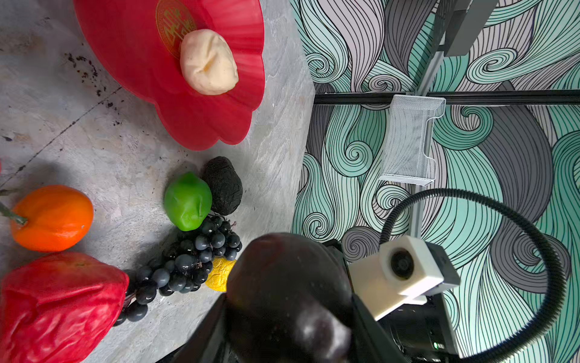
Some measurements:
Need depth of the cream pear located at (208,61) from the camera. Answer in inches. ~8.7 in
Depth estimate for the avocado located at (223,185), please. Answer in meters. ~0.283 m
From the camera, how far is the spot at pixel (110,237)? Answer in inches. ~7.9 in
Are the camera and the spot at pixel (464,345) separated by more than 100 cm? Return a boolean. false
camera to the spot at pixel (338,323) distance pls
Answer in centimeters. ~7.4 cm
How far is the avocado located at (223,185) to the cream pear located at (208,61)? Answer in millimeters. ~140 mm
